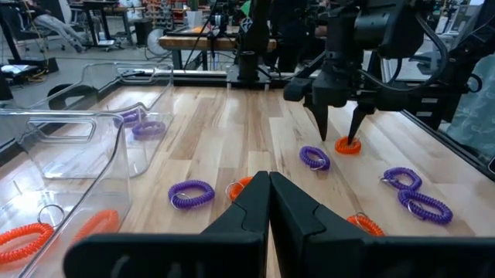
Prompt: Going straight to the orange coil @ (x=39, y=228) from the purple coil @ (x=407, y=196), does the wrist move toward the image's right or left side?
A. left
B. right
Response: A

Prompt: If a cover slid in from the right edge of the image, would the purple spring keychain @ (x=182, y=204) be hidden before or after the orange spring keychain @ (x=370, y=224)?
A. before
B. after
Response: B

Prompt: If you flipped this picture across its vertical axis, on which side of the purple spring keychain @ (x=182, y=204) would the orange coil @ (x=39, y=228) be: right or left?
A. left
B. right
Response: B

